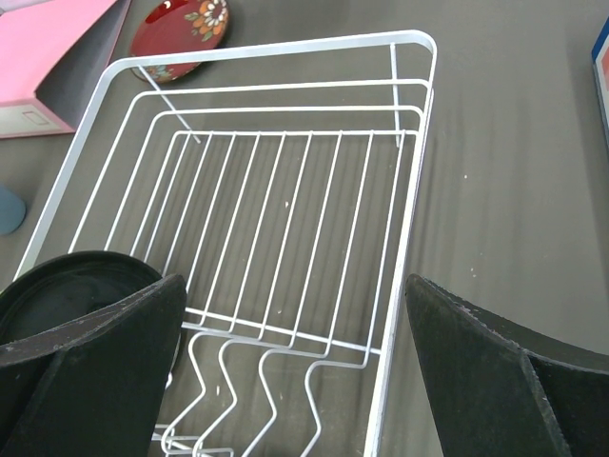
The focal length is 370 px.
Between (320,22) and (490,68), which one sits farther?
(320,22)

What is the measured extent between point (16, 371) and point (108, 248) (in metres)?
0.416

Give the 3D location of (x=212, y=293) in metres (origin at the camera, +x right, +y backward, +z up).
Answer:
(-0.091, -0.371, -0.062)

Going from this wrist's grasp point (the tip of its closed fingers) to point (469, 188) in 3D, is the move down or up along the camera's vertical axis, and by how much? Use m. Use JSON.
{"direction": "up", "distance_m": 0.058}

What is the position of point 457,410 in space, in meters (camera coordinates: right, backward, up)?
(0.042, -0.102, -0.049)

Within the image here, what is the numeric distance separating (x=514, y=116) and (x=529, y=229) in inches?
4.27

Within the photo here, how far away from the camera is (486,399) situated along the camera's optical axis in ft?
0.282

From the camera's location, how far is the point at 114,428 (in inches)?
3.66

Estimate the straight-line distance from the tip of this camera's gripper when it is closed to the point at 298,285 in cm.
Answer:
19.9

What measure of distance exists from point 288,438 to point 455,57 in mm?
389

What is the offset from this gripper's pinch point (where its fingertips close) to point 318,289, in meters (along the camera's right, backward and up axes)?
(0.016, -0.189, -0.033)

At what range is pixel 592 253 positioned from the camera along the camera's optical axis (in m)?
0.279

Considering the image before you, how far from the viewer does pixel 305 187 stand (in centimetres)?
37.8

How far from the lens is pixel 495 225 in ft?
1.010

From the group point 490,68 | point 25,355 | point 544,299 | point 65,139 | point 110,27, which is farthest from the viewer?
point 110,27

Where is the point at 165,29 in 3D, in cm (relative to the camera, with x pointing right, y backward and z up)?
(-19.7, -52.3, 28.7)

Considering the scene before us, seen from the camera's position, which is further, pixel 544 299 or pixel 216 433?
pixel 216 433

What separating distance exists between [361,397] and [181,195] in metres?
0.286

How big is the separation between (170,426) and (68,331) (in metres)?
0.297

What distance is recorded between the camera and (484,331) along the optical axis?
0.089 metres

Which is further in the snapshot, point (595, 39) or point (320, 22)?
point (320, 22)

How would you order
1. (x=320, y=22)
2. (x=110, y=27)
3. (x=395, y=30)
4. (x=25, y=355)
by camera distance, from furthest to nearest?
(x=110, y=27)
(x=320, y=22)
(x=395, y=30)
(x=25, y=355)

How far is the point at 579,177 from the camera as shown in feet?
0.981

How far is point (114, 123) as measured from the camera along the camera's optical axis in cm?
50.7

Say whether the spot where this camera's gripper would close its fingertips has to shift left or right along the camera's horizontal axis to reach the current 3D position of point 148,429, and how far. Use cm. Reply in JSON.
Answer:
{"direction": "left", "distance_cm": 4.4}

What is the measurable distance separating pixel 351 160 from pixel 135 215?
0.261 m

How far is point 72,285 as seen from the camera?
28.5 centimetres
